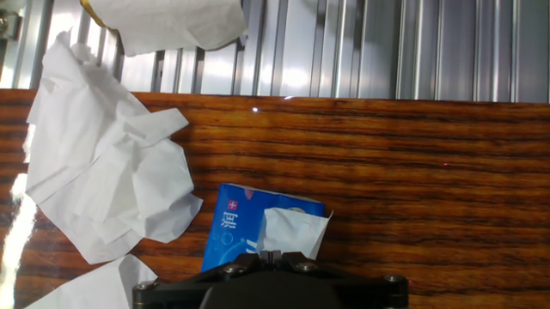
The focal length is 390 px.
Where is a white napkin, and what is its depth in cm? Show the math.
Position in the image: (109, 184)
Edge pixels: (29, 114), (188, 224)
Apparent span = √((188 − 29)² + (224 − 114)²) = 193 px
Actual span ≈ 19.0 cm
Distance = focal length × actual span / apparent span = 390 × 19.0 / 193 = 38.4 cm
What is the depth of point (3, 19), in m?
0.38
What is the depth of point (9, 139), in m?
0.38
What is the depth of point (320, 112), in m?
0.39
